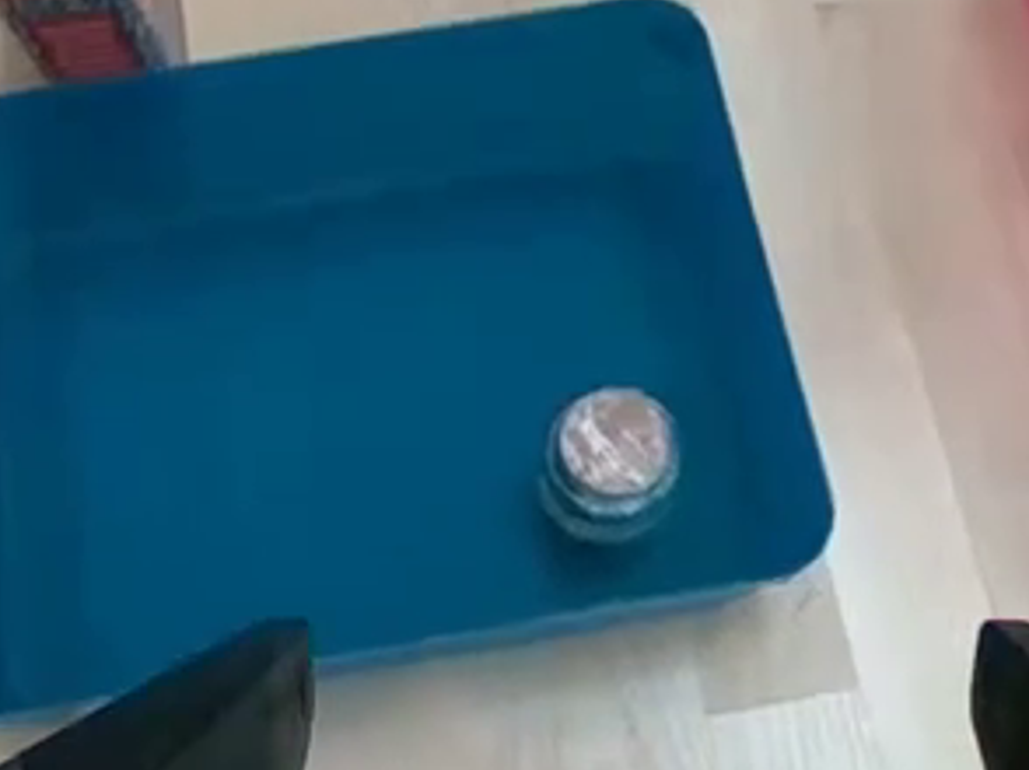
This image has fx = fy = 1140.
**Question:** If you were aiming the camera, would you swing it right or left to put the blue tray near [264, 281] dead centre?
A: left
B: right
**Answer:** A: left

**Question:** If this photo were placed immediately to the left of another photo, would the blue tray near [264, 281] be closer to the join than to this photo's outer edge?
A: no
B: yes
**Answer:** A: no

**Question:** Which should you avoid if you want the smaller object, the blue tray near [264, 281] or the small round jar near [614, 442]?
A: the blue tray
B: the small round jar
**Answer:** A: the blue tray

